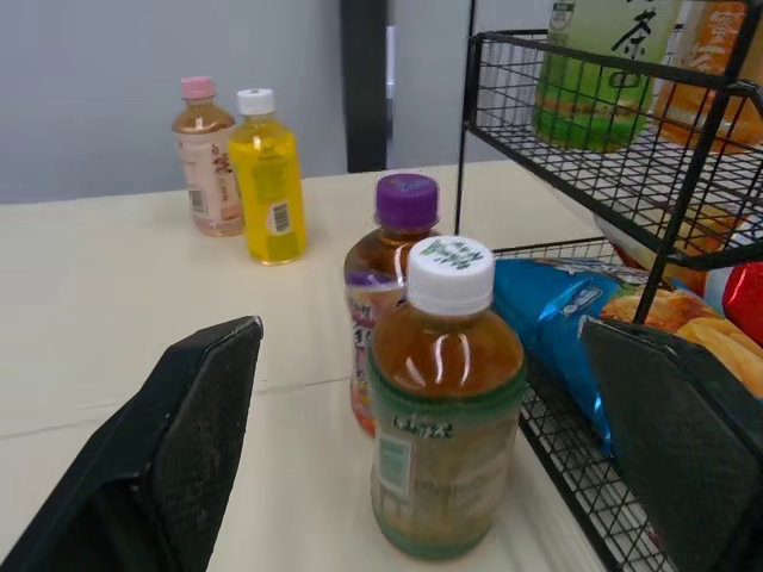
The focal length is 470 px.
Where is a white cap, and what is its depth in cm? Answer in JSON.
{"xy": [451, 268], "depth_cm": 15.6}
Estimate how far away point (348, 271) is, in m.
0.234
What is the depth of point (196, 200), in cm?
48.1
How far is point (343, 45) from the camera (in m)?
0.708
